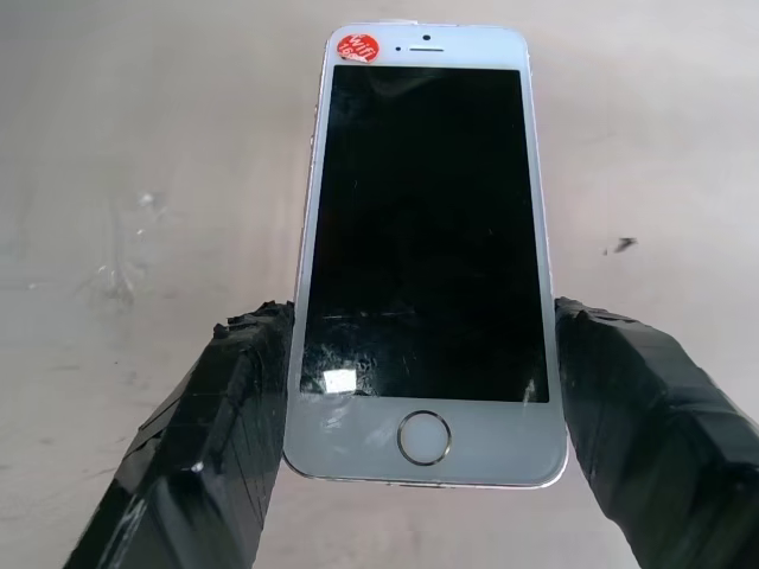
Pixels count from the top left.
Input: Would the phone make it through a 100 millimeters-wide passage? Return a boolean.
Output: True
